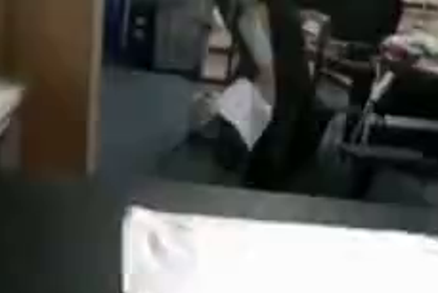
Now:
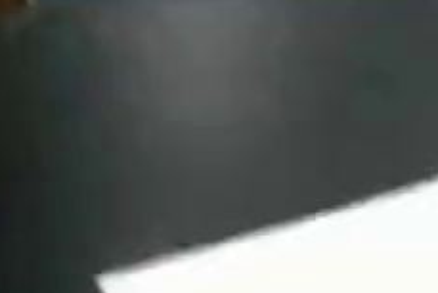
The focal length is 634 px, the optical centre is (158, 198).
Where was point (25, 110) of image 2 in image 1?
[39, 244]
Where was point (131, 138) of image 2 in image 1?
[123, 289]
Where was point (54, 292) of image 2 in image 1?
out of view
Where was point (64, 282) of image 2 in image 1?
out of view
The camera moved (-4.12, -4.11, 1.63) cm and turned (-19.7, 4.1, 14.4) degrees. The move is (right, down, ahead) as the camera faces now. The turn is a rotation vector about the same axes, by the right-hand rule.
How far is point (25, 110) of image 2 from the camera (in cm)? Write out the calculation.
In image 1: (39, 244)
Lens distortion: small
With the camera's turn undone = (39, 244) rotated by (19.7, -4.1, -14.4) degrees = (-25, 59)
Shift in y = 59 − 110 = -51 px
Pixels from centre = 59 − 198 = -139 px
Depth = (focal length × move down − pixels from centre × move ahead) ÷ shift = (634 × (-4.11) − (-139) × 1.63) ÷ (-51) = (-2605.74 − (-226.57)) ÷ (-51) = -2379.17 ÷ (-51) = 46.7 cm
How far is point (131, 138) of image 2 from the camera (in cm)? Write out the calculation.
In image 1: (123, 289)
Lens distortion: small
With the camera's turn undone = (123, 289) rotated by (19.7, -4.1, -14.4) degrees = (73, 83)
Shift in x = 73 − 131 = -58 px
Pixels from centre = 73 − 158 = -85 px
Depth = (focal length × move right − pixels from centre × move ahead) ÷ shift = (634 × (-4.12) − (-85) × 1.63) ÷ (-58) = (-2612.08 − (-138.55)) ÷ (-58) = -2473.53 ÷ (-58) = 42.6 cm
